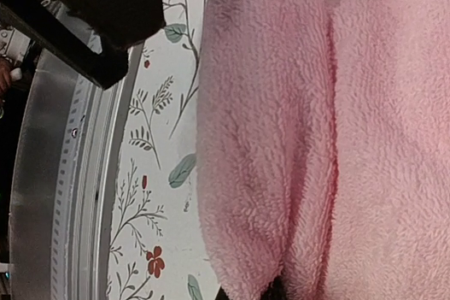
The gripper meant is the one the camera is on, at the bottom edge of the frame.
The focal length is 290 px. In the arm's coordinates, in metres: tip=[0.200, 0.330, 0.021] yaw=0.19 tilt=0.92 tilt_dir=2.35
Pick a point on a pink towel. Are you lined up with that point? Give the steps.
Pink towel: pixel (359, 112)
Where the gripper would land if lowered straight down: (261, 286)
Error right in the picture ~ 0.041 m
Error up in the picture ~ 0.057 m
Picture right, in the arm's axes = (cos(yaw), sin(yaw)) = (cos(0.19), sin(0.19)) = (0.982, 0.189)
Picture up, in the arm's axes = (-sin(yaw), cos(yaw)) = (-0.189, 0.982)
Move = error right * picture right + error up * picture up = 0.041 * (0.982, 0.189) + 0.057 * (-0.189, 0.982) = (0.029, 0.064) m
Goal = tip + move = (0.200, 0.330) + (0.029, 0.064) = (0.229, 0.394) m
Distance to move = sqrt(0.029**2 + 0.064**2) = 0.070 m
Lined up (within 0.02 m)? 0.070 >= 0.02, so no
